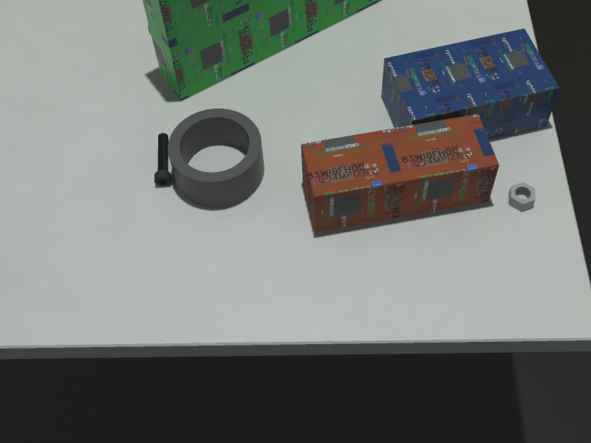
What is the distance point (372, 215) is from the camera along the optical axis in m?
0.86

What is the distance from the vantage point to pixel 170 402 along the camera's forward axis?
146.4 centimetres

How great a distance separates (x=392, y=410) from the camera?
144.1cm

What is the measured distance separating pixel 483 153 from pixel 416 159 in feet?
0.23

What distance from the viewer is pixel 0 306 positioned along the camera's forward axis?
0.83 meters

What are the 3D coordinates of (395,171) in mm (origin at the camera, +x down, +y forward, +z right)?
(-51, 825, 102)

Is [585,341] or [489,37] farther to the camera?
[489,37]

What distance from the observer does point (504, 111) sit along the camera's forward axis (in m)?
0.89

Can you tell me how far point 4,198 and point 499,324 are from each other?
55.1 centimetres

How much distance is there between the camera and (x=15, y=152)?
94.3 centimetres

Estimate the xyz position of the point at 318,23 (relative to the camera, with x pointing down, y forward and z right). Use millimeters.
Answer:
(-249, 1019, 28)

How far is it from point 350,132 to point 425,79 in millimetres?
106

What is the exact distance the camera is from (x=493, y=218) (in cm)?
87.0

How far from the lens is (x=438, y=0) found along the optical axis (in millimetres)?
1057

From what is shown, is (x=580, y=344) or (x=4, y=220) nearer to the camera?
(x=580, y=344)

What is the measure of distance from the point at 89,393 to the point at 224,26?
32.32 inches

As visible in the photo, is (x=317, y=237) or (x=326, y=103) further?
(x=326, y=103)
